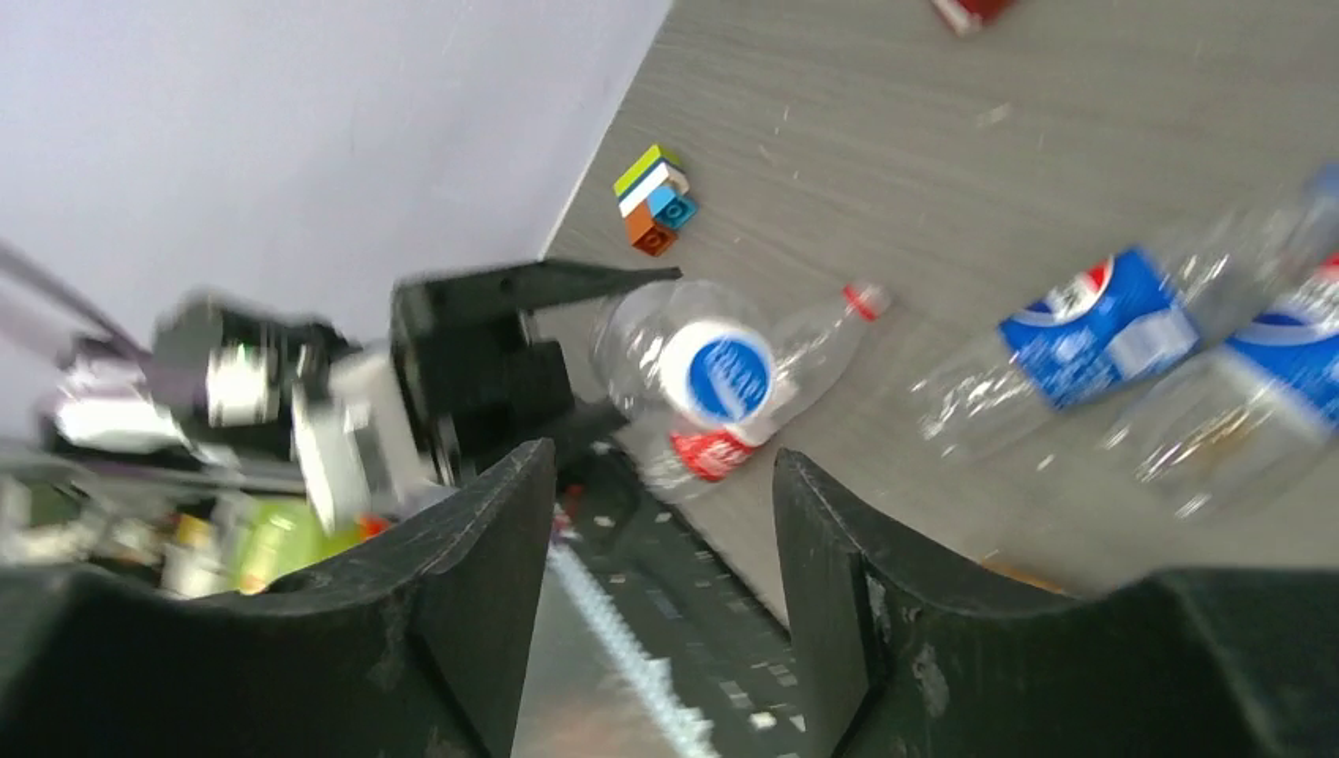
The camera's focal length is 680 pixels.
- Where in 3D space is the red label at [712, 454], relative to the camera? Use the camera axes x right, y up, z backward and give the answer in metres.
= 0.029, -0.053, -0.501
